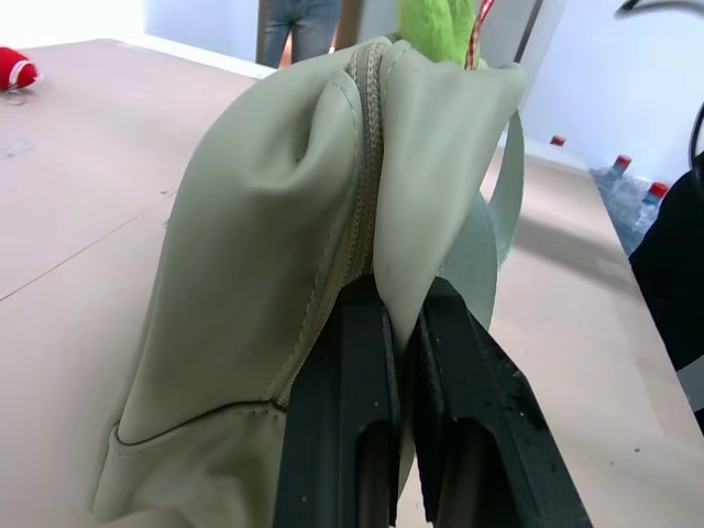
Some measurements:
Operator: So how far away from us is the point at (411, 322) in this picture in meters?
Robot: 0.071
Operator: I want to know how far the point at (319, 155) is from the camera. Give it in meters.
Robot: 0.083
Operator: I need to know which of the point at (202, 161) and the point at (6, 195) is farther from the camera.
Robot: point at (6, 195)
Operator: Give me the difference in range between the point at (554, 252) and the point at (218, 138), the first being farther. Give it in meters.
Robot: 0.325
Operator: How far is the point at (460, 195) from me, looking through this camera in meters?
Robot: 0.078
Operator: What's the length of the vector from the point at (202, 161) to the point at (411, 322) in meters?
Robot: 0.051
